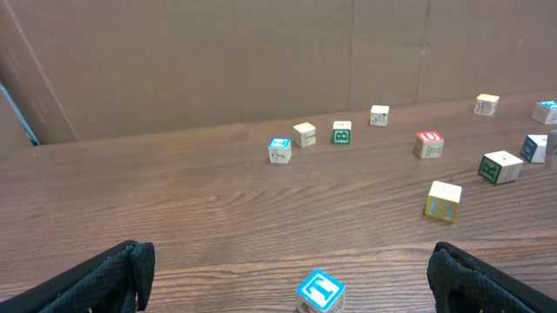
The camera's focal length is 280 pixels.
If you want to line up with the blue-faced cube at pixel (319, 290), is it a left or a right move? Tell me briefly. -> Right for the blue-faced cube at pixel (319, 290).
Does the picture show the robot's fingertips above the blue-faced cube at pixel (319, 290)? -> Yes.
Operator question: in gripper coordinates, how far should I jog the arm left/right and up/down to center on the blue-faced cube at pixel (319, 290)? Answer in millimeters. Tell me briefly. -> You'd move 33 millimeters right and 126 millimeters down.
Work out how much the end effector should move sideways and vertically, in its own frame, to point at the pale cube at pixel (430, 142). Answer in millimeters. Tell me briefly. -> You'd move 224 millimeters right and 92 millimeters down.
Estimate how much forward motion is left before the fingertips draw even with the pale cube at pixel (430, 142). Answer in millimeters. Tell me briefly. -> 315 millimeters more.
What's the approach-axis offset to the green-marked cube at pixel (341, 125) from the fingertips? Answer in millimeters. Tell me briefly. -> That'd be 397 millimeters.
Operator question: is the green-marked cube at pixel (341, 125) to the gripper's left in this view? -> no
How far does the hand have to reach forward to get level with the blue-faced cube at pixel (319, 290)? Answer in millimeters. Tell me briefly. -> Approximately 87 millimeters.
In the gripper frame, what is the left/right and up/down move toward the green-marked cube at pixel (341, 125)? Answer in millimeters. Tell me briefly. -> Move the gripper 108 millimeters right and 96 millimeters down.
